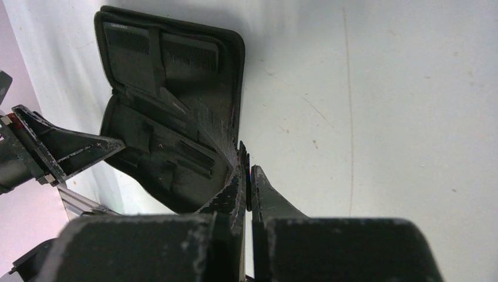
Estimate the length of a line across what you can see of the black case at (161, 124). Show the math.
Actual size ≈ 21.4 cm
Endpoints: (155, 197), (171, 19)
Size in the image = √((171 - 155)² + (197 - 19)²) = 179 px
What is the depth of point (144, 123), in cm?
32.5
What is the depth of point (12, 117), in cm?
28.4
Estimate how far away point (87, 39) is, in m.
0.37
